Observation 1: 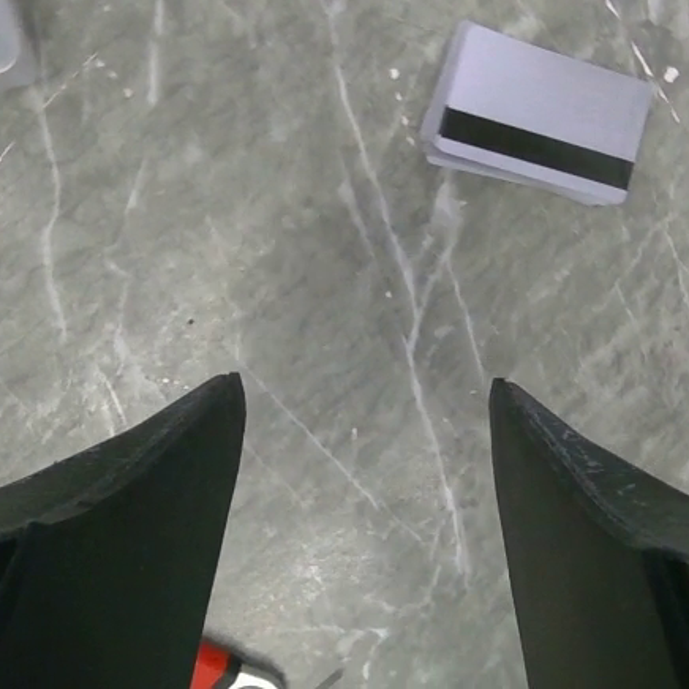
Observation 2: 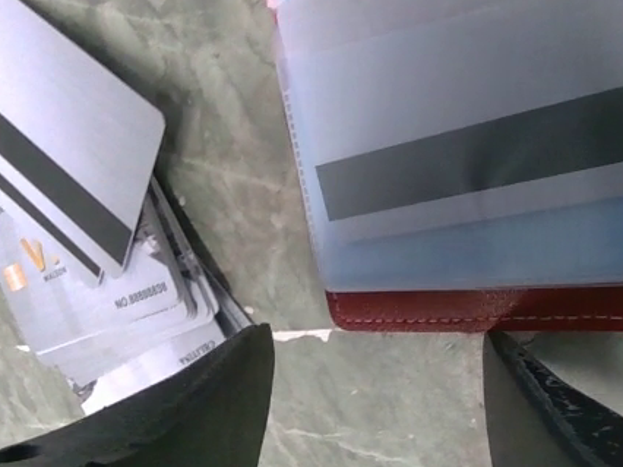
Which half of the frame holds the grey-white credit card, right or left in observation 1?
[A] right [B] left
A

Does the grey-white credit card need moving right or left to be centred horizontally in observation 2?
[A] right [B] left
A

